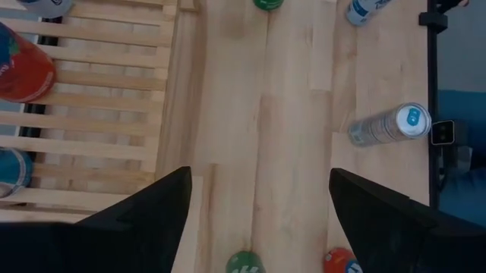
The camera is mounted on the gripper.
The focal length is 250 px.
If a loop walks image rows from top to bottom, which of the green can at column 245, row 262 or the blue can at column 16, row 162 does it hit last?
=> The green can.
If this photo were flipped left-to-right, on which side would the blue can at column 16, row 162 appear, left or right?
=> Right.
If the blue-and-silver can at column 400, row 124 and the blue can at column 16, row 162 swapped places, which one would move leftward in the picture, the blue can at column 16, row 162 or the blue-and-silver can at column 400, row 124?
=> The blue-and-silver can.
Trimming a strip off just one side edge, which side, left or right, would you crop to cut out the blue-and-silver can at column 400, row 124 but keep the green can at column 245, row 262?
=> Right.
